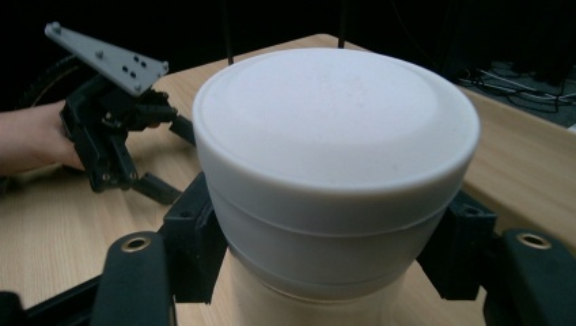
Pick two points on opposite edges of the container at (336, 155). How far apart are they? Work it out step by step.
Real span ≈ 6.6 cm
Edge pixels: (336, 49), (336, 299)
Span in pixels = 299 - 49 = 250 px
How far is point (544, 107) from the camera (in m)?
1.564
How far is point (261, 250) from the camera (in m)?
0.064
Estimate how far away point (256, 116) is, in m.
0.062
